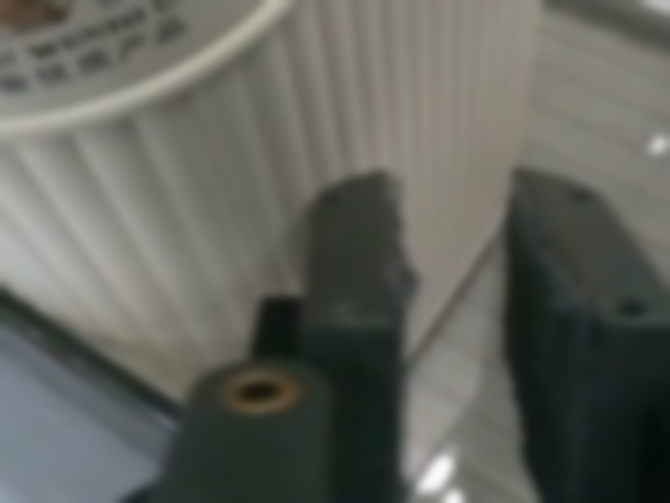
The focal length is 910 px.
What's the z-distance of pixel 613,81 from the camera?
Somewhere near 20.7 centimeters.

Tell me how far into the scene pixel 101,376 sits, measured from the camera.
9.6 centimeters.

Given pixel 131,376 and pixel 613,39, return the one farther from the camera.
Pixel 613,39 sits farther back.

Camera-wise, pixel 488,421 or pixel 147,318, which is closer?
Pixel 147,318 is nearer the lens.

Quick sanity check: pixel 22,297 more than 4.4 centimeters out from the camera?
Yep.

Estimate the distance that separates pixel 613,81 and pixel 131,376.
Best guess: 15.1 centimeters.

